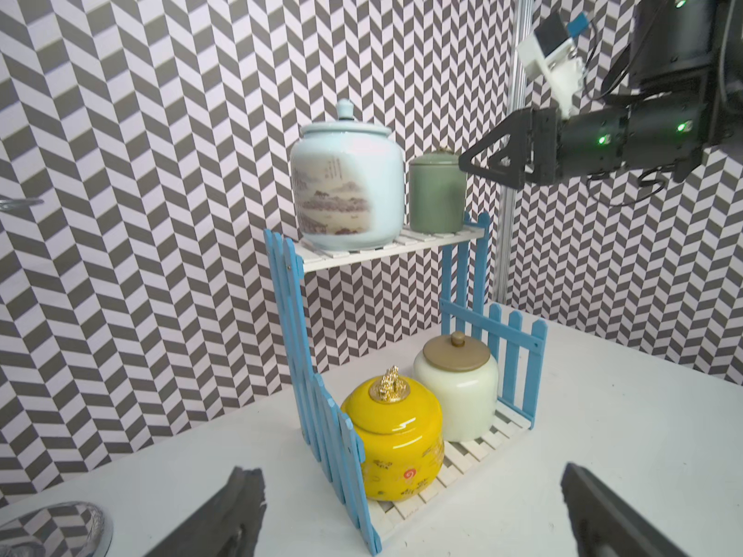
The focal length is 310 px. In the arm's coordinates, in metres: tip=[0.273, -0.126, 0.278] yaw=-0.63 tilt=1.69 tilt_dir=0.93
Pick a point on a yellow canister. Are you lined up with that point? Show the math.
Yellow canister: at (395, 434)
Going straight down, the gripper lands: below the picture
Offset right in the picture ≈ -0.010 m
Offset up in the picture ≈ 0.206 m
Picture right, in the arm's axes = (cos(yaw), sin(yaw)) = (cos(-0.63), sin(-0.63)) = (0.808, -0.589)
Picture up, in the arm's axes = (-sin(yaw), cos(yaw)) = (0.589, 0.808)
Move = offset right × picture right + offset up × picture up = -0.010 × (0.808, -0.589) + 0.206 × (0.589, 0.808) = (0.113, 0.172) m
Goal = tip + move = (0.273, -0.126) + (0.113, 0.172) = (0.386, 0.046) m
Length of the move = √(0.113² + 0.172²) = 0.206 m
Lined up (within 0.02 m)? 0.206 ≥ 0.02, so no
